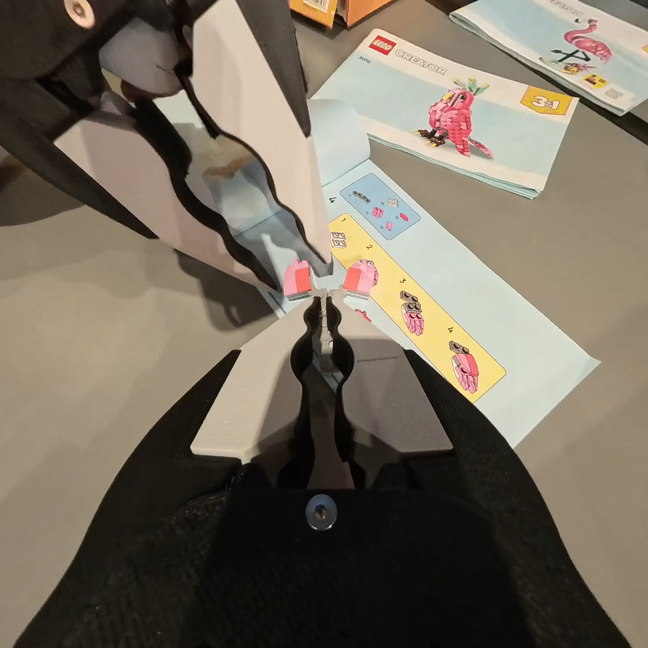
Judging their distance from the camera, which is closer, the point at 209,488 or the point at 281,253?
the point at 209,488

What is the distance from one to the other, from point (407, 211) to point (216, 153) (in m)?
0.151

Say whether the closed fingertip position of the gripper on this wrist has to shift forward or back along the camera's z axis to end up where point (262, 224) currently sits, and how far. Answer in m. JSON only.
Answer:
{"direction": "forward", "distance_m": 0.036}

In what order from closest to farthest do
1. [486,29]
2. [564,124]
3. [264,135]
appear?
1. [264,135]
2. [564,124]
3. [486,29]

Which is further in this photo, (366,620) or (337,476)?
(337,476)

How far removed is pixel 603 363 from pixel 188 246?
22.4 centimetres

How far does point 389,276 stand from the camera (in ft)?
0.567

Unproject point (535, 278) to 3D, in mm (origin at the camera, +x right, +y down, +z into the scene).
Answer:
(132, -29, 170)

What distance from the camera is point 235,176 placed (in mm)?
175

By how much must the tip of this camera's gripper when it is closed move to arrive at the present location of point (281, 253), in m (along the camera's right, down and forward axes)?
(-0.028, -0.033, 0.027)

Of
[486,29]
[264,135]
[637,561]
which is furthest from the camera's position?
[486,29]

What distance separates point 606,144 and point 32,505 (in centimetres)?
43.4

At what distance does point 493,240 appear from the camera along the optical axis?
0.594 feet

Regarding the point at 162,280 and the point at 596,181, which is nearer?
the point at 162,280

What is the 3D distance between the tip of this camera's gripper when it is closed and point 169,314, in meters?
0.096

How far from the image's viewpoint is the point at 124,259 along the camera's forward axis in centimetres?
18.3

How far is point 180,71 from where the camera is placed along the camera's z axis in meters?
0.093

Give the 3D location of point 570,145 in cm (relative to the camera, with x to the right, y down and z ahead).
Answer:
(19.2, -13.9, 21.2)

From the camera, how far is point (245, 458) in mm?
63

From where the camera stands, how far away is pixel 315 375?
151mm

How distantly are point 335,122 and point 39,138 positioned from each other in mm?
161

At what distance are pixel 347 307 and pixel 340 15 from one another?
0.343 m

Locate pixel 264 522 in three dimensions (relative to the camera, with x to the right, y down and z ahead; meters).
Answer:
(-0.011, 0.036, 0.049)

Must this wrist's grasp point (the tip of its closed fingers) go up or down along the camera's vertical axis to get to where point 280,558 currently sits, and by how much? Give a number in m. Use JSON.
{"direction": "down", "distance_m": 0.052}

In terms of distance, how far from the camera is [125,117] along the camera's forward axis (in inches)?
3.69

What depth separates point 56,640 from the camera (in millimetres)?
39

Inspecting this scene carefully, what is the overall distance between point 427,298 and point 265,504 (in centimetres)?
14.6
